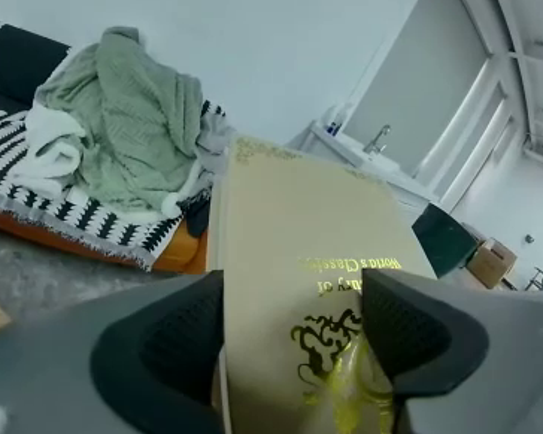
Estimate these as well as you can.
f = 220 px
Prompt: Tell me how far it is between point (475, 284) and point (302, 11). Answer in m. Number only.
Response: 3.785

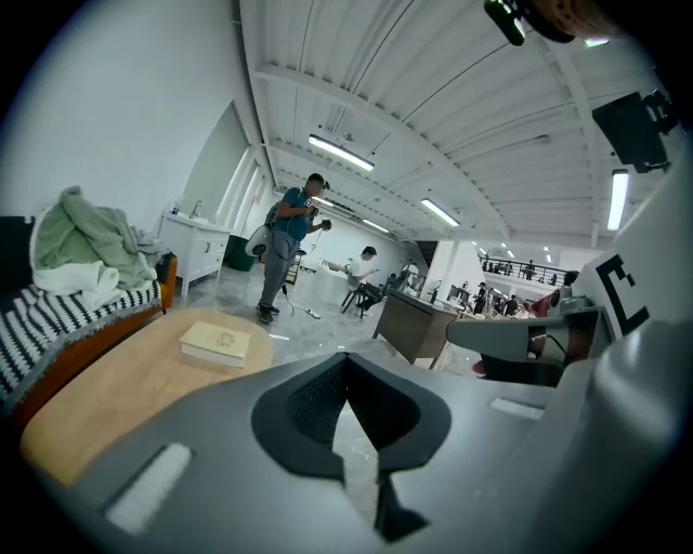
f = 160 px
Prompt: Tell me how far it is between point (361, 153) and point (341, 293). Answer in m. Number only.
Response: 2.649

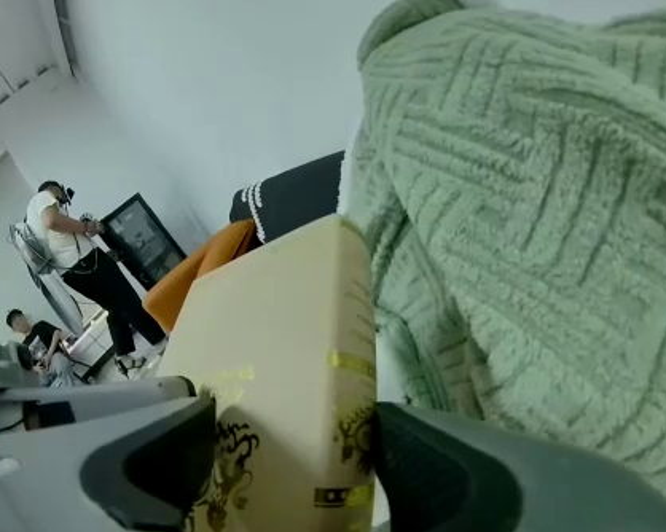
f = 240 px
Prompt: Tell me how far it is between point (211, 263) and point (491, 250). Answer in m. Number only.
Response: 0.901

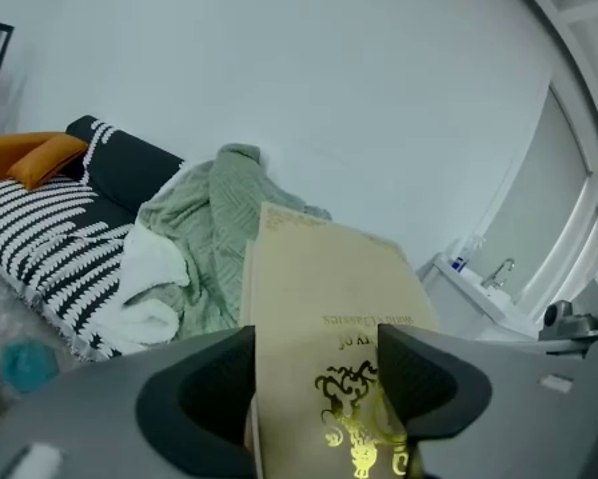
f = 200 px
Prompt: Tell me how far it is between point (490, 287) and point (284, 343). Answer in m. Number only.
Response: 1.531

